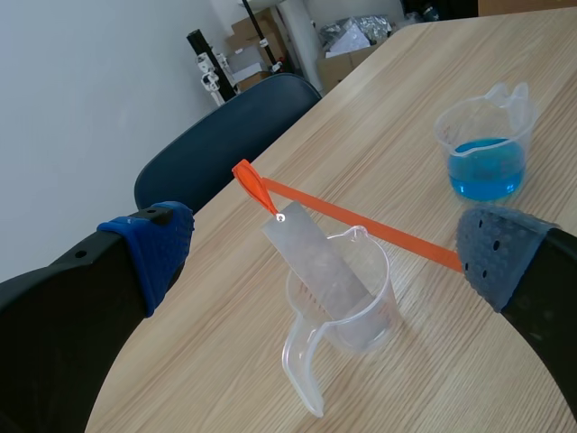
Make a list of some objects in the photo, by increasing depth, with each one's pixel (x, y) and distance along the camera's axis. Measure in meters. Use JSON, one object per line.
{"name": "clear plastic measuring cup", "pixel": [367, 326], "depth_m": 0.281}
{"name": "orange ribbon", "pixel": [258, 188], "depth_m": 0.315}
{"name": "cup with blue liquid", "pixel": [485, 141], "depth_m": 0.416}
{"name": "dark blue chair", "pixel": [196, 166], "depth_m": 0.696}
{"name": "cardboard box", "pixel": [332, 70], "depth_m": 2.155}
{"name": "silver plastic bag", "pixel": [377, 29], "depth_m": 2.166}
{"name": "cardboard box", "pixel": [254, 79], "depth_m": 2.202}
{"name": "cardboard box", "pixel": [277, 47], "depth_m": 2.376}
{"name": "cardboard box", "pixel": [243, 29], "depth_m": 2.411}

